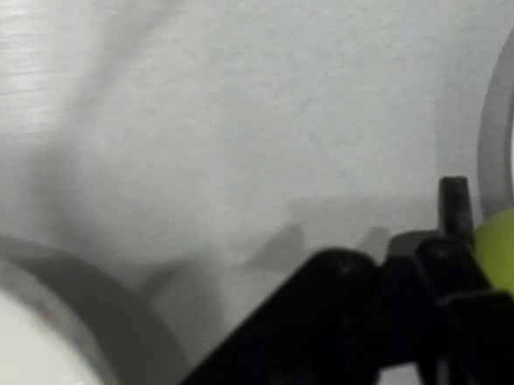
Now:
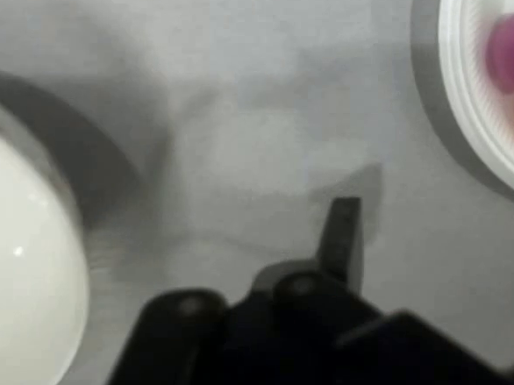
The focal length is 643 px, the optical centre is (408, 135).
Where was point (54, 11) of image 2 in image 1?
[104, 176]
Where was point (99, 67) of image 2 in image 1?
[149, 233]
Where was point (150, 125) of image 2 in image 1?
[202, 294]
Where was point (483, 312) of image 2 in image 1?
out of view
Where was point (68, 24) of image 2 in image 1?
[118, 189]
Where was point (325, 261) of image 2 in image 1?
on the gripper
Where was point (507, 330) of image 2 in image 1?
out of view
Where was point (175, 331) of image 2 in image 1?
on the gripper
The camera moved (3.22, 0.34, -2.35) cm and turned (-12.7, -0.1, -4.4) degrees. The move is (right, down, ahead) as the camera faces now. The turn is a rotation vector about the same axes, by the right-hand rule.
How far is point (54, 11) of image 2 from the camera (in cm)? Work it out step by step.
In image 1: (104, 176)
Lens distortion: small
With the camera's turn undone = (104, 176) rotated by (12.7, 0.1, 4.4) degrees = (104, 9)
Disparity in x = 104 − 54 = 50 px
Pixels from centre = 104 − 408 = -304 px
Depth = (focal length × move right − pixels from centre × move ahead) / disparity = (643 × 3.22 − (-304) × (-2.35)) / 50 = (2070.46 − 714.4) / 50 = 1356.06 / 50 = 27.1 cm
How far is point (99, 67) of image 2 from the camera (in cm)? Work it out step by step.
In image 1: (149, 233)
Lens distortion: small
With the camera's turn undone = (149, 233) rotated by (12.7, 0.1, 4.4) degrees = (151, 70)
Disparity in x = 151 − 99 = 52 px
Pixels from centre = 151 − 408 = -257 px
Depth = (focal length × move right − pixels from centre × move ahead) / disparity = (643 × 3.22 − (-257) × (-2.35)) / 52 = (2070.46 − 603.95) / 52 = 1466.51 / 52 = 28.2 cm
